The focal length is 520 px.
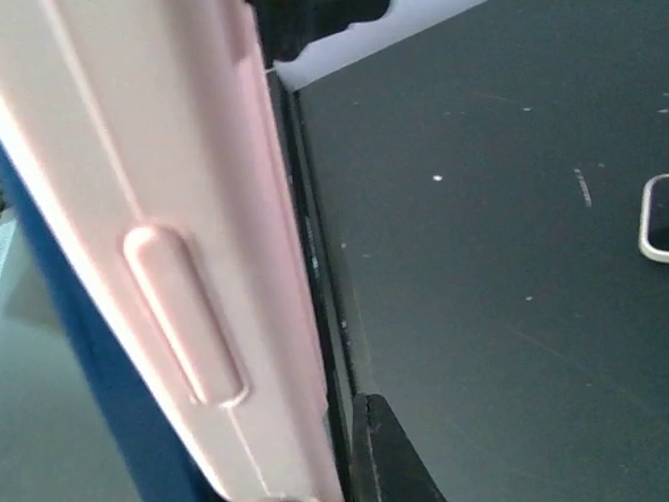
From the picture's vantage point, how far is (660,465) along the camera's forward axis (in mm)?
322

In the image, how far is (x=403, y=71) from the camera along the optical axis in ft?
2.058

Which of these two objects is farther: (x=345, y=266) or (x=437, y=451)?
(x=345, y=266)

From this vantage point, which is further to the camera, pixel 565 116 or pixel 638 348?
pixel 565 116

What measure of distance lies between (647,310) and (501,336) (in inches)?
4.00

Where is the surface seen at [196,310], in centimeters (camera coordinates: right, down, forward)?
(-1.4, 0.6, 5.0)

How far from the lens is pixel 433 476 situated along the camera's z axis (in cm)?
36.6

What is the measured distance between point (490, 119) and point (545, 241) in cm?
16.1

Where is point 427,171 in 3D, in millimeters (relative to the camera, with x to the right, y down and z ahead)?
(93, -80, 524)

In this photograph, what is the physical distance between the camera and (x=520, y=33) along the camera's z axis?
0.585m

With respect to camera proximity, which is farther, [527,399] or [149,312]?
[527,399]

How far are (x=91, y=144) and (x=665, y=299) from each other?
16.53 inches

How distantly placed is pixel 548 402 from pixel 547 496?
0.200 feet

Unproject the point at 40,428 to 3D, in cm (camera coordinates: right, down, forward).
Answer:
(-31.2, 18.9, 53.2)

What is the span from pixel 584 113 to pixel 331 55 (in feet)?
1.091

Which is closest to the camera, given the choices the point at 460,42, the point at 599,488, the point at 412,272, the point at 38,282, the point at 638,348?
the point at 599,488

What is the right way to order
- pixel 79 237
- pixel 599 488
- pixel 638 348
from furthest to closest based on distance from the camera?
pixel 638 348
pixel 599 488
pixel 79 237

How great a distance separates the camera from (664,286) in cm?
37.8

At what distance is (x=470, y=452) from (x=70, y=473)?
37.7cm

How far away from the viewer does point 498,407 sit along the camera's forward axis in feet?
1.232

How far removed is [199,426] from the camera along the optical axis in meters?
0.060

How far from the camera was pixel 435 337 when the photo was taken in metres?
0.423

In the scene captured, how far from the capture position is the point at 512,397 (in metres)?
0.376
